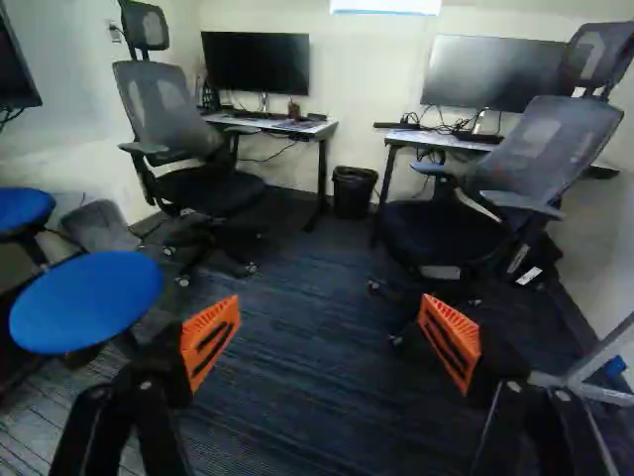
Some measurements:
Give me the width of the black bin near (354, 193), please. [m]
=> Best guess: 0.320 m.
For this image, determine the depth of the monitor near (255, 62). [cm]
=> Estimated at 173.2 cm.
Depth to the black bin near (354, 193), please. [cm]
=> About 203.2 cm from the camera.
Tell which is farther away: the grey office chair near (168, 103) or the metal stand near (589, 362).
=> Probably the grey office chair.
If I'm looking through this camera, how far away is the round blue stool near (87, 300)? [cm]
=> I'd estimate 57.1 cm.
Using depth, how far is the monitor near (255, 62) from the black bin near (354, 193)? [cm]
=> I get 122.2 cm.
